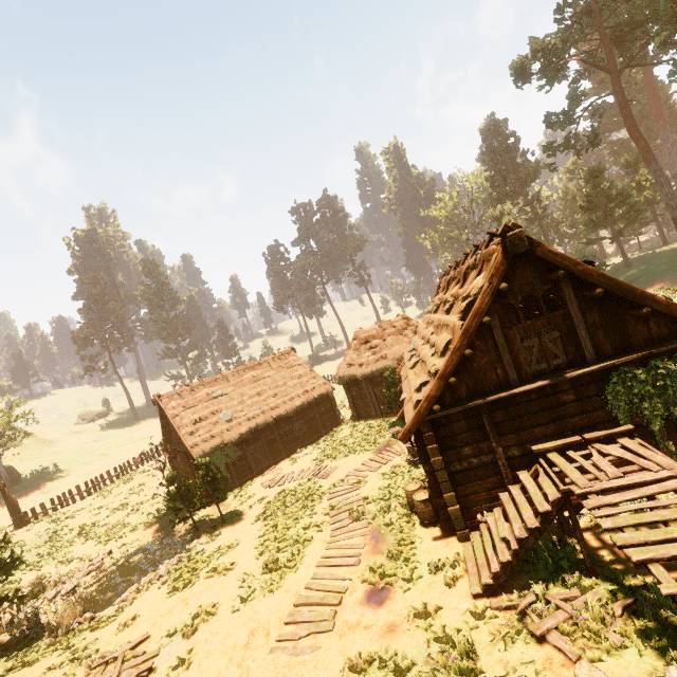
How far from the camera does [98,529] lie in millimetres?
24297

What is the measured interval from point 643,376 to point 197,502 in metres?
18.9

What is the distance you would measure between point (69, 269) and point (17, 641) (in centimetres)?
7758

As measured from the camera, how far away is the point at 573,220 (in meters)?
53.5

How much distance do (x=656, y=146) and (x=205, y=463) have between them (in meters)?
81.4

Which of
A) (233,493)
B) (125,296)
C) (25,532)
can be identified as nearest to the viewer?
(233,493)

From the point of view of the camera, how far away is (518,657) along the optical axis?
6.14m

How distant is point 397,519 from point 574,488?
6481 millimetres

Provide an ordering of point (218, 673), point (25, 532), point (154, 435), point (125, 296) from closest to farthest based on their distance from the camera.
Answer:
point (218, 673) < point (25, 532) < point (154, 435) < point (125, 296)

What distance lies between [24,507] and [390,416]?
34.5m

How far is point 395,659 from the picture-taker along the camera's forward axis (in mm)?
6797

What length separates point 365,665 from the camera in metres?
6.81

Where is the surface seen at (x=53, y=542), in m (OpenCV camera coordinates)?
(-19.30, 13.79, 22.92)

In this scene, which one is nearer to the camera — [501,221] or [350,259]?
[501,221]

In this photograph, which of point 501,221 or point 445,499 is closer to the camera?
point 445,499

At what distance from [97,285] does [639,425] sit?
8047cm

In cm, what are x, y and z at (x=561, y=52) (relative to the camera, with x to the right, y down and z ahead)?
(1946, -2500, 2958)

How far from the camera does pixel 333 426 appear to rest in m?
29.5

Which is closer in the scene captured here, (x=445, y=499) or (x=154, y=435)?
(x=445, y=499)

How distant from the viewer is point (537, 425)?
9500 millimetres

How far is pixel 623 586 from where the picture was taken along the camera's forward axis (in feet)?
22.3

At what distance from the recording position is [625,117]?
2825 centimetres

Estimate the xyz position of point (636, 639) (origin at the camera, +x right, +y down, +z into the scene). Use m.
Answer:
(4.92, 4.97, 5.59)
